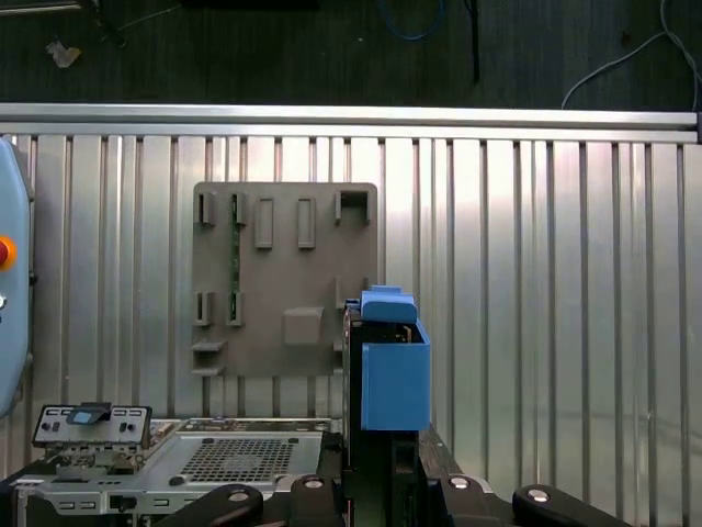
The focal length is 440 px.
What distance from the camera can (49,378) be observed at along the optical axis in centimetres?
48.1

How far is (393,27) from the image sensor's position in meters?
1.32

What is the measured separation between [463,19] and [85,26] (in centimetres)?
114.6

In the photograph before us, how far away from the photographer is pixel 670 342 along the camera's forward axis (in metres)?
0.51

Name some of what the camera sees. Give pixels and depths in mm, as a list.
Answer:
- grey fixture plate (284, 276): 484 mm

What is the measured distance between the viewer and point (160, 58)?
1288 mm

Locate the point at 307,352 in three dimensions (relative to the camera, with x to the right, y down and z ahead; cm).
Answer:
(-4.9, 9.4, 48.6)

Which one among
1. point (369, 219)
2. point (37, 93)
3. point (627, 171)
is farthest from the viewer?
point (37, 93)

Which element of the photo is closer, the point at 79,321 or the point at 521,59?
the point at 79,321

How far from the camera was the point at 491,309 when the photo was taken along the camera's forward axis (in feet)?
1.64

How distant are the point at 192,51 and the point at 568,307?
128.3 cm

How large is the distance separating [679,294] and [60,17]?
1.67m

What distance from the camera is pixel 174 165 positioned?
495 mm

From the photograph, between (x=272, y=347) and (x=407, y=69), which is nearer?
(x=272, y=347)

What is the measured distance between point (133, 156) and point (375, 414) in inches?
18.77

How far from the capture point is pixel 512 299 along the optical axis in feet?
1.65

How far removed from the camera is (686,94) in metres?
1.35

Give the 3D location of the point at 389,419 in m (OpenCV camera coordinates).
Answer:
(0.011, 0.043, 0.122)
